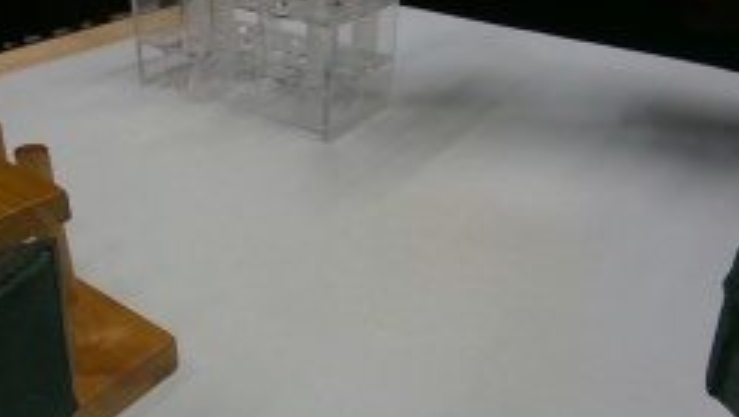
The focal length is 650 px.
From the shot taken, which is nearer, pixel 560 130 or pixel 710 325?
pixel 710 325

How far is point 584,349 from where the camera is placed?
0.816ft

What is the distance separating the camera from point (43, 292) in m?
0.077

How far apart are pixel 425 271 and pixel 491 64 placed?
29.5cm

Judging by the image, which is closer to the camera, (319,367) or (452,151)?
(319,367)

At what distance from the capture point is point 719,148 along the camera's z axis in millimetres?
416

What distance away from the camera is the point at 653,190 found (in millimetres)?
365

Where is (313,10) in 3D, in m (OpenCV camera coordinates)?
(-0.032, -0.111, 0.372)

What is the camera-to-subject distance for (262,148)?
37.8cm

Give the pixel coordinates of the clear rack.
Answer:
(271, 40)

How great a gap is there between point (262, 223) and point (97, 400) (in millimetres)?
131

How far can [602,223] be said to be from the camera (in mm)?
330

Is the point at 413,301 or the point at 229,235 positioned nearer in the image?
the point at 413,301

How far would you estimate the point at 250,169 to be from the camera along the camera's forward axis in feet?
1.166

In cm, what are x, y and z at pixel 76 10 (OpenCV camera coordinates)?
(-109.8, -74.2, 240.9)

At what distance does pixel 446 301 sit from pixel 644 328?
78 millimetres

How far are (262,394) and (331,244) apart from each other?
9.6cm

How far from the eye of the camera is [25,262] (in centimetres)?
7.6
